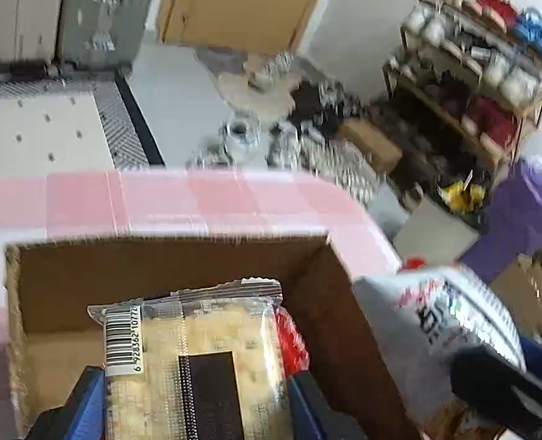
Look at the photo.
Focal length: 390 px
Along the viewing direction, how far away is the point at 76,0 (feet)? Digits only. -> 4.4
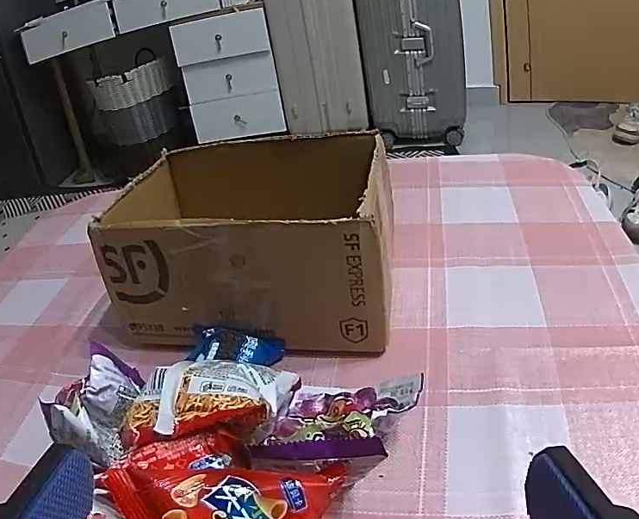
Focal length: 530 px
Along the viewing direction, how far away is the point at 625,413 (feet)? Digits only. -> 1.0
